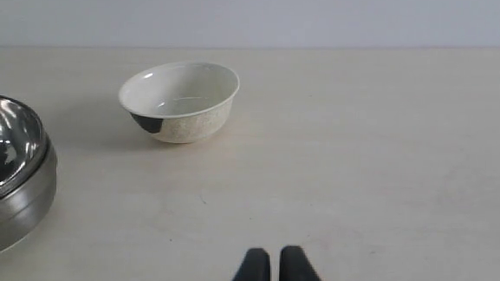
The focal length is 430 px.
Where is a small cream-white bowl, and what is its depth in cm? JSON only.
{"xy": [179, 102], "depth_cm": 50.2}
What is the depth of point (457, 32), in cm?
61.8
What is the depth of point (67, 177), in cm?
42.7
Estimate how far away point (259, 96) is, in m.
0.542
